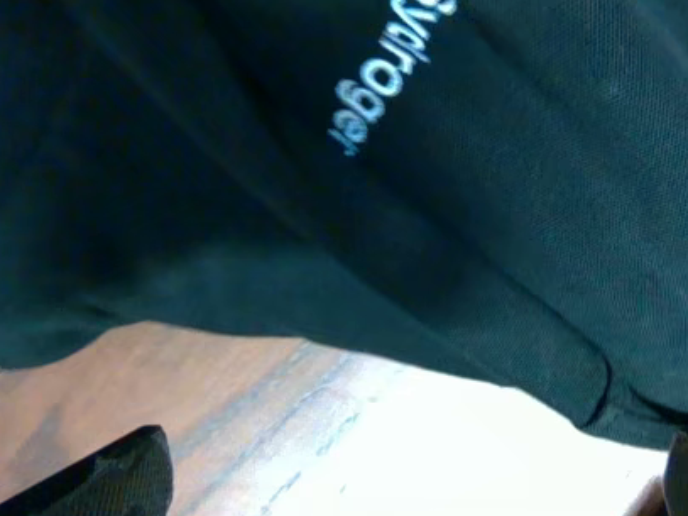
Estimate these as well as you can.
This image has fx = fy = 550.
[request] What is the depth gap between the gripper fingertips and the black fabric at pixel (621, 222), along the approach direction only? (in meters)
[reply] About 0.07 meters along the axis.
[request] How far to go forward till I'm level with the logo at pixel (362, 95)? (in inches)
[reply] Roughly 3 inches ahead of the tips.
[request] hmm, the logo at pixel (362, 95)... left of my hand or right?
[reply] Confirmed: left.
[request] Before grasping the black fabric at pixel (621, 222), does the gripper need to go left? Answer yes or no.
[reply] no
